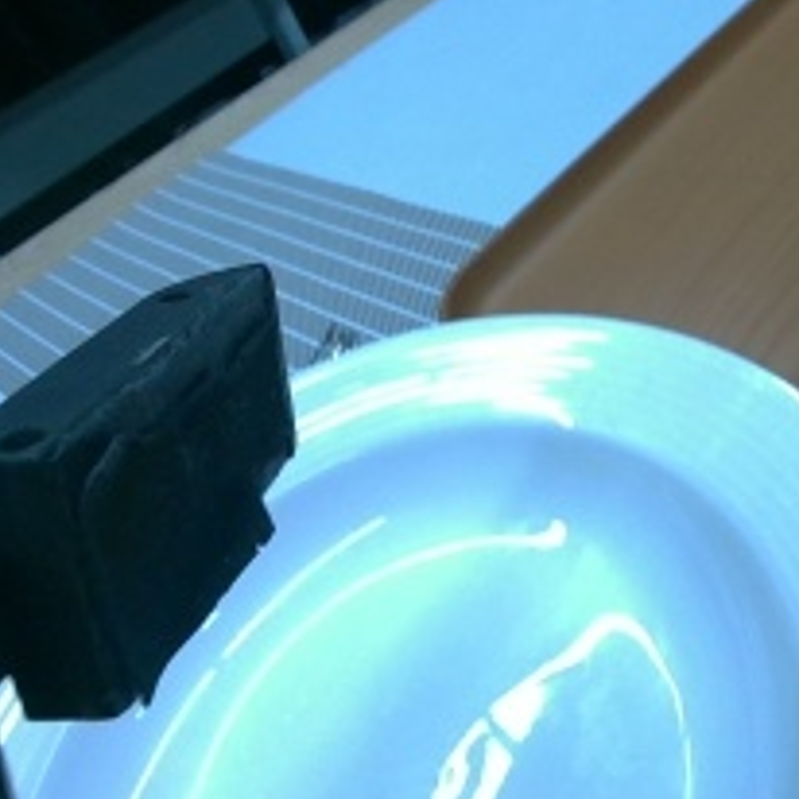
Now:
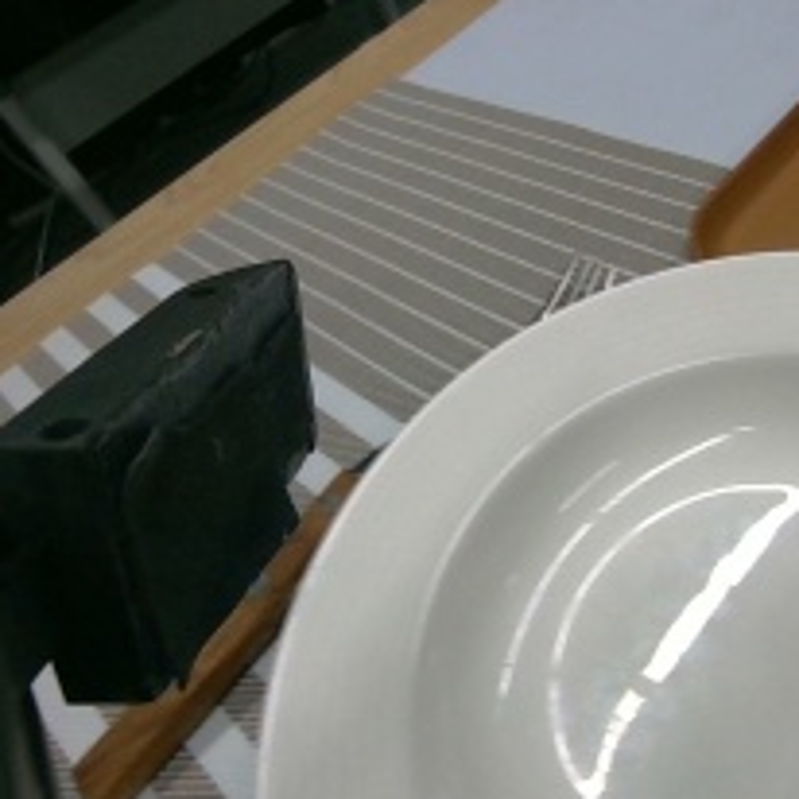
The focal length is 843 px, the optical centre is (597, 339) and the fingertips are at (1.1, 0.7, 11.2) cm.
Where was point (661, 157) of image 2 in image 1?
[447, 220]
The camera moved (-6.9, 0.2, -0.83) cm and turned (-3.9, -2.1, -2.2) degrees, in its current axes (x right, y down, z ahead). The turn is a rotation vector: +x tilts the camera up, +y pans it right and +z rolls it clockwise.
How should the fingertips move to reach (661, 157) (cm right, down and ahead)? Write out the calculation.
In image 1: (447, 220)
Lens distortion: small
Corrected for the turn = (447, 220) rotated by (3.9, 2.1, 2.2) degrees = (483, 157)
Shift in x = 483 - 661 = -178 px
Pixels from centre = 483 - 597 = -114 px
Depth = (focal length * move right - pixels from centre * move ahead) / shift = (843 * (-6.9) - (-114) * (-0.83)) / (-178) = (-5816.7 - 94.62) / (-178) = -5911.32 / (-178) = 33.2 cm
Right of the camera = (x - centre x) * depth / focal length = (661 - 597) * 33.2 / 843 = 2.5 cm
Down from the camera = (y - centre y) * depth / focal length = (157 - 339) * 33.2 / 843 = -7.2 cm
From the fingertips = (right, down, depth) - fingertips = (2.5, -7.2, 33.2) - (1.1, 0.7, 11.2) = (1.4, -7.9, 22.0) cm
Between the fingers? no
